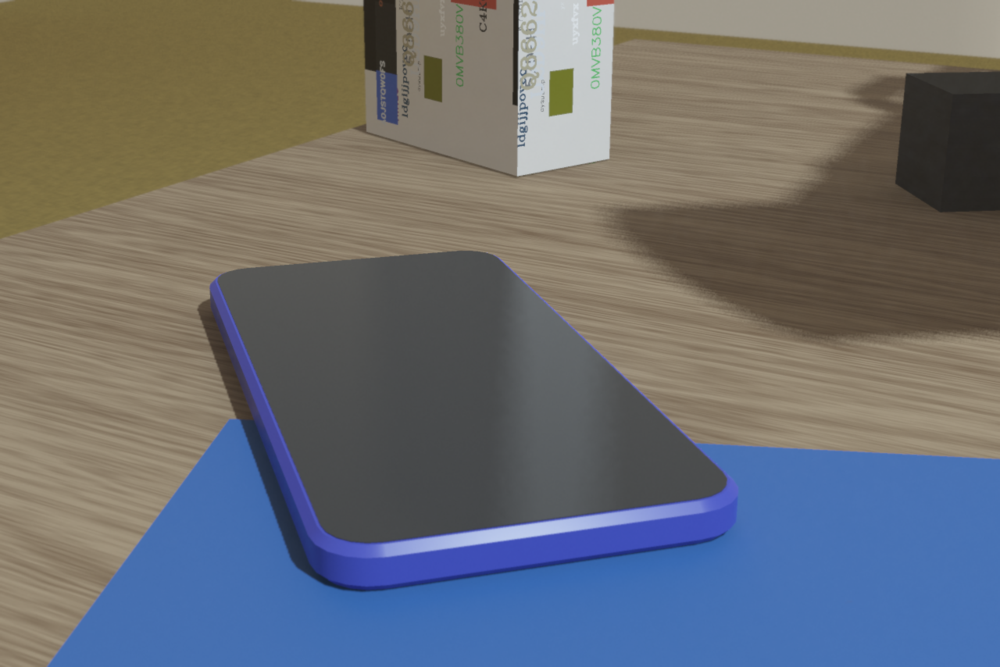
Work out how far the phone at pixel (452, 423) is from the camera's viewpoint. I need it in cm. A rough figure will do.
The phone at pixel (452, 423) sits about 28cm away.
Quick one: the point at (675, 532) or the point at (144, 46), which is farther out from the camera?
The point at (144, 46) is further.
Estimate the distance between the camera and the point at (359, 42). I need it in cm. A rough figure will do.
476cm.
